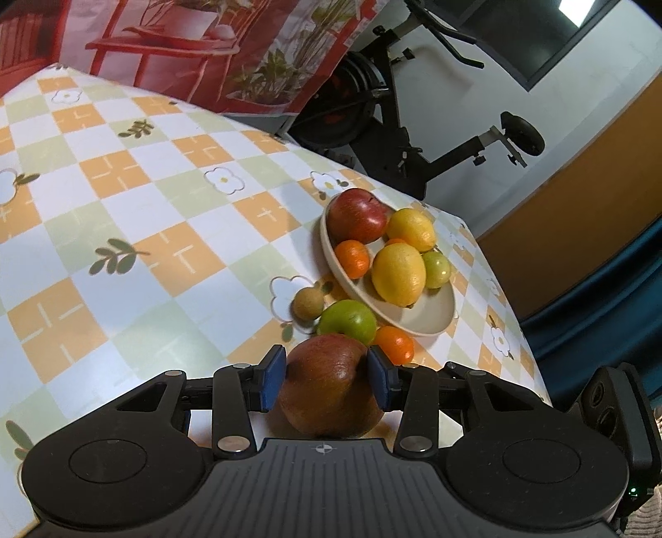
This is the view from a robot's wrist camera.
Check whether the distance from the camera to the checked tablecloth at (124, 215) is below 16 cm. Answer yes or no. Answer: no
Which of the small tan fruit at (307, 305) or point (426, 153) is the shorter distance from the camera? Answer: small tan fruit at (307, 305)
How far into the scene is the orange at (395, 344), counting from the camera, in centimetres? Answer: 25.0
